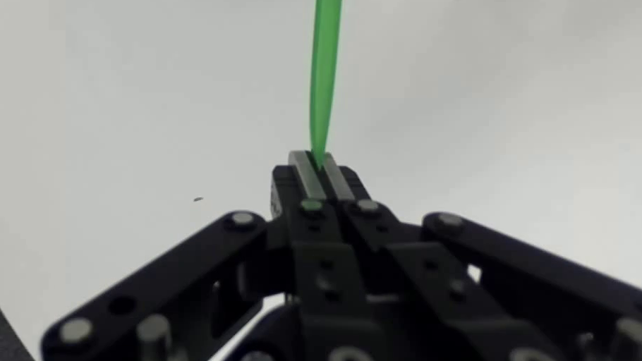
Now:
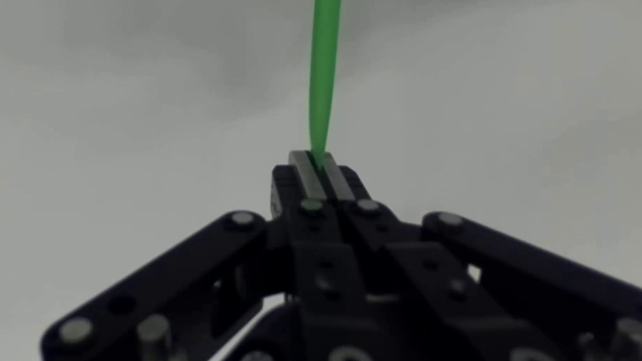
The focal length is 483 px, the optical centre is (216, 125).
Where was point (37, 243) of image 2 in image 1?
[116, 197]
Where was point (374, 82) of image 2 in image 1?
[269, 49]
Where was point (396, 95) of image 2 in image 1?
[284, 53]
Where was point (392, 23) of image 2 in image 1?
[267, 11]
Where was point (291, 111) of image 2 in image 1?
[228, 81]
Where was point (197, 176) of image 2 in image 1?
[189, 134]
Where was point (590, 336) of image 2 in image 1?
on the gripper
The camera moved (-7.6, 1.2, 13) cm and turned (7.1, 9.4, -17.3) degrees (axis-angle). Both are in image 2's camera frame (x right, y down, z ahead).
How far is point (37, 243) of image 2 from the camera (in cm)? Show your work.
In image 1: (116, 197)
Lens distortion: small
Corrected for the turn = (116, 197) rotated by (-7.1, -9.4, 17.3) degrees = (-1, 216)
Shift in x = -1 - 37 = -38 px
Pixels from centre = -1 - 216 = -217 px
Depth = (focal length * move right - pixels from centre * move ahead) / shift = (483 * (-7.6) - (-217) * 13) / (-38) = (-3670.8 - (-2821)) / (-38) = -849.8 / (-38) = 22.4 cm
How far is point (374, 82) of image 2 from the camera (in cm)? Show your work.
In image 1: (269, 49)
Lens distortion: small
Corrected for the turn = (269, 49) rotated by (-7.1, -9.4, 17.3) degrees = (201, 116)
Shift in x = 201 - 374 = -173 px
Pixels from centre = 201 - 216 = -15 px
Depth = (focal length * move right - pixels from centre * move ahead) / shift = (483 * (-7.6) - (-15) * 13) / (-173) = (-3670.8 - (-195)) / (-173) = -3475.8 / (-173) = 20.1 cm
